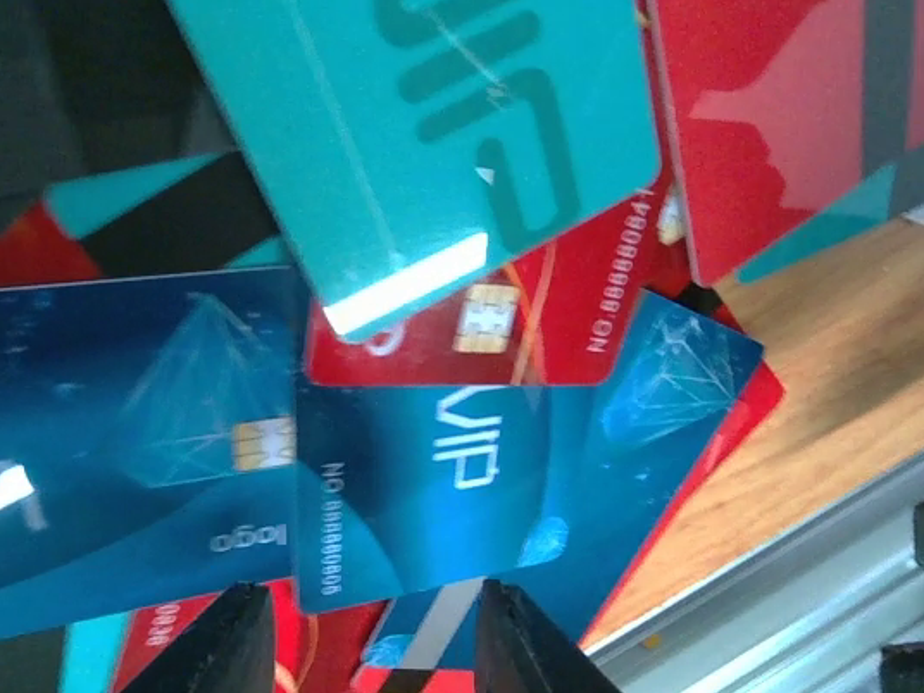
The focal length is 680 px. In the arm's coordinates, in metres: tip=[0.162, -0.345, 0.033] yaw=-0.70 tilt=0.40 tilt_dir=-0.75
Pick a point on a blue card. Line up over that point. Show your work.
Blue card: at (431, 126)
Going straight down, the gripper lands at: (329, 534)
Offset right in the picture ~ 0.015 m
Offset up in the picture ~ 0.063 m
Picture right, in the arm's axes = (cos(yaw), sin(yaw)) = (cos(-0.70), sin(-0.70)) = (0.765, -0.644)
Picture up, in the arm's axes = (-sin(yaw), cos(yaw)) = (0.644, 0.765)
Move = offset right * picture right + offset up * picture up = 0.015 * (0.765, -0.644) + 0.063 * (0.644, 0.765) = (0.052, 0.039) m
Target = tip + move = (0.162, -0.345) + (0.052, 0.039) = (0.214, -0.306) m
Length of the move = sqrt(0.052**2 + 0.039**2) = 0.065 m
Lined up already (within 0.02 m)? 0.065 >= 0.02, so no
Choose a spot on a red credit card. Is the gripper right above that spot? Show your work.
Red credit card: at (542, 321)
Going straight down, the gripper lands at: (329, 534)
Offset right in the picture ~ 0.036 m
Offset up in the picture ~ 0.034 m
Picture right, in the arm's axes = (cos(yaw), sin(yaw)) = (cos(-0.70), sin(-0.70)) = (0.765, -0.644)
Picture up, in the arm's axes = (-sin(yaw), cos(yaw)) = (0.644, 0.765)
Move = offset right * picture right + offset up * picture up = 0.036 * (0.765, -0.644) + 0.034 * (0.644, 0.765) = (0.049, 0.003) m
Target = tip + move = (0.162, -0.345) + (0.049, 0.003) = (0.211, -0.342) m
Length of the move = sqrt(0.049**2 + 0.003**2) = 0.049 m
Lined up (within 0.02 m)? 0.049 >= 0.02, so no
